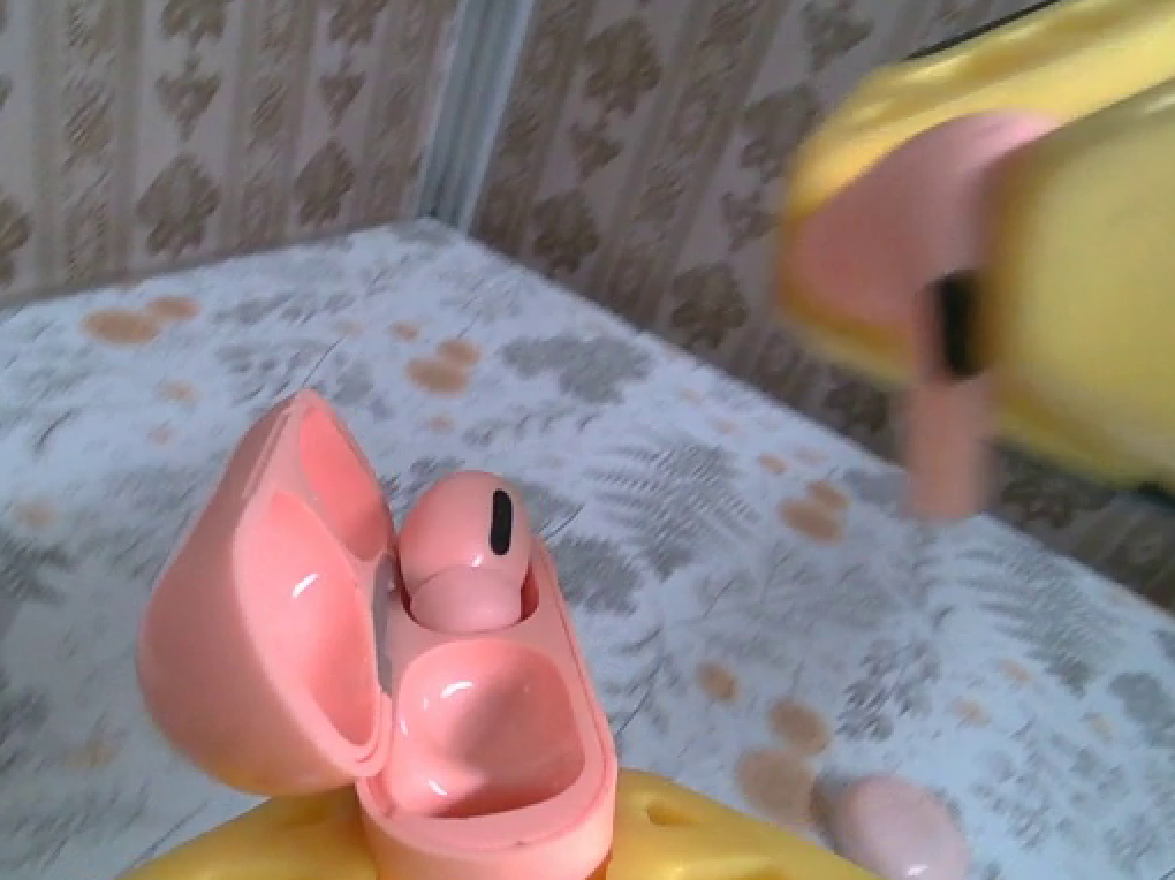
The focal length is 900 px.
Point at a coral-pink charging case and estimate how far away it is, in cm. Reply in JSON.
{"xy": [289, 669], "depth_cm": 6.6}
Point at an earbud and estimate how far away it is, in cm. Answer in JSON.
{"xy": [468, 535], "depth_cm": 9.6}
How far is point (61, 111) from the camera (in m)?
0.489
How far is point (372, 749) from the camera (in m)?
0.072
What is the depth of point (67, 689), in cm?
30.4
